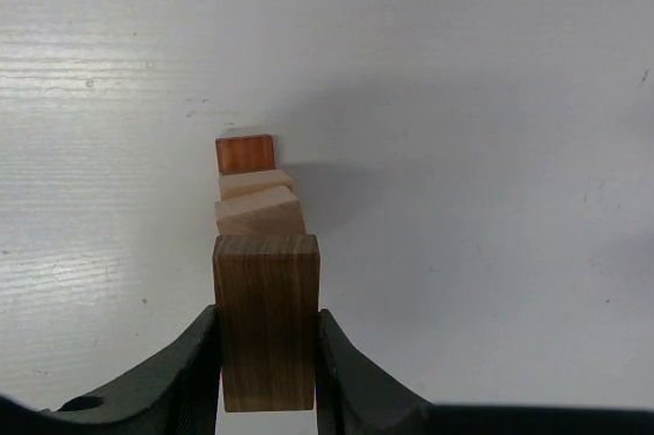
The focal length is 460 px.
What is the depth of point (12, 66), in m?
0.224
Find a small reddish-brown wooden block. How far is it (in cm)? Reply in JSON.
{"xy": [238, 154], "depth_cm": 24.0}
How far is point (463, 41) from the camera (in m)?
0.254
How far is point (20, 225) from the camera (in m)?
0.248
